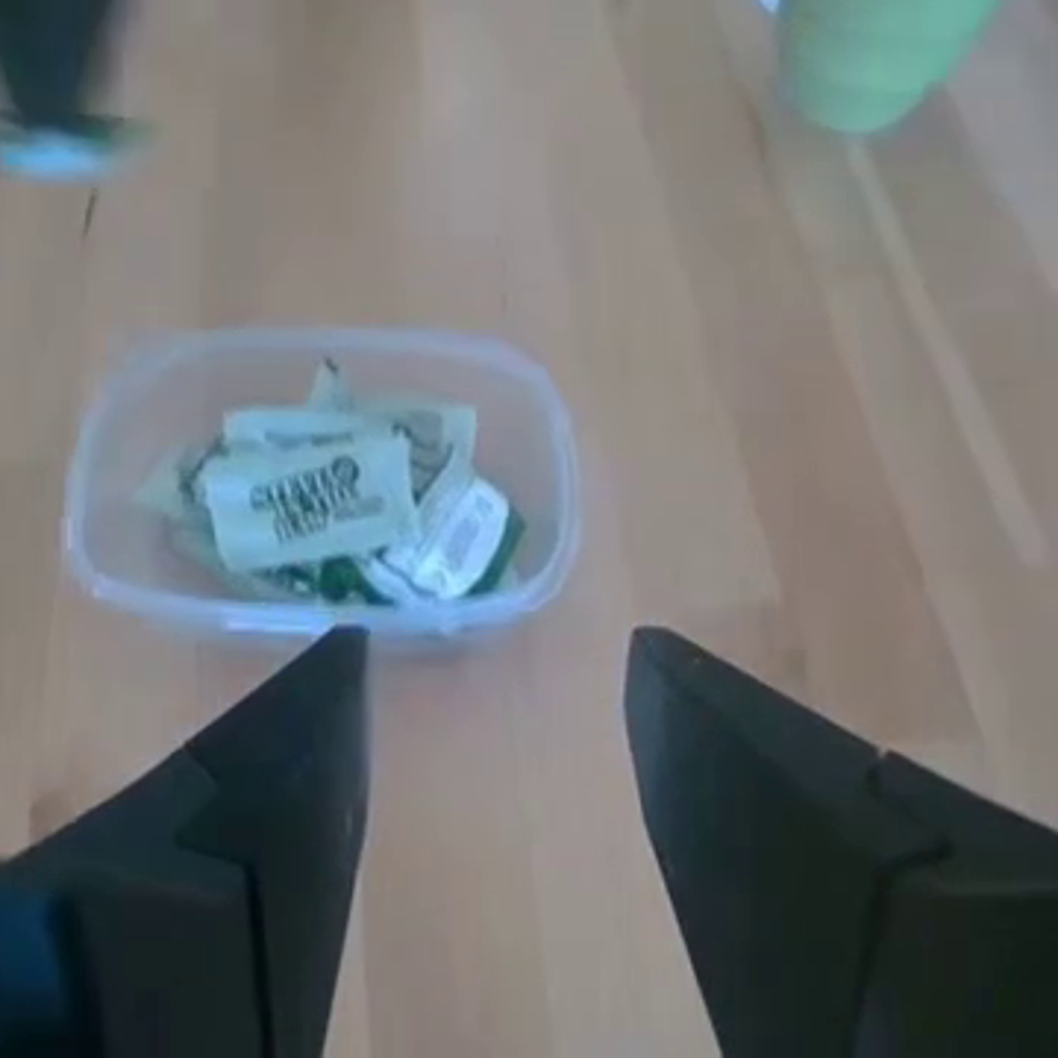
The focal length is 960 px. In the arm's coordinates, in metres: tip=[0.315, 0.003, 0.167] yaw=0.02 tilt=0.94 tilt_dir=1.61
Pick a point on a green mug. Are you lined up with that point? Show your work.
Green mug: at (865, 48)
Where the gripper would land, going straight down: (452, 949)
Gap right in the picture ≈ 0.167 m
Gap up in the picture ≈ 0.319 m
Picture right, in the arm's axes = (cos(yaw), sin(yaw)) = (cos(0.02), sin(0.02)) = (1.000, 0.020)
Picture up, in the arm's axes = (-sin(yaw), cos(yaw)) = (-0.020, 1.000)
Move = gap right × picture right + gap up × picture up = 0.167 × (1.000, 0.020) + 0.319 × (-0.020, 1.000) = (0.161, 0.322) m
Target = tip + move = (0.315, 0.003) + (0.161, 0.322) = (0.476, 0.325) m
Distance to move = √(0.161² + 0.322²) = 0.360 m
Lined up (within 0.02 m)? 0.360 ≥ 0.02, so no
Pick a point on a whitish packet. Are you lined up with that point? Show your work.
Whitish packet: at (310, 504)
Where the gripper would land, going straight down: (452, 949)
Gap right in the picture ≈ -0.040 m
Gap up in the picture ≈ 0.114 m
Picture right, in the arm's axes = (cos(yaw), sin(yaw)) = (cos(0.02), sin(0.02)) = (1.000, 0.020)
Picture up, in the arm's axes = (-sin(yaw), cos(yaw)) = (-0.020, 1.000)
Move = gap right × picture right + gap up × picture up = -0.040 × (1.000, 0.020) + 0.114 × (-0.020, 1.000) = (-0.042, 0.113) m
Target = tip + move = (0.315, 0.003) + (-0.042, 0.113) = (0.273, 0.116) m
Distance to move = √((-0.042)² + 0.113²) = 0.121 m
Lined up (within 0.02 m)? 0.121 ≥ 0.02, so no
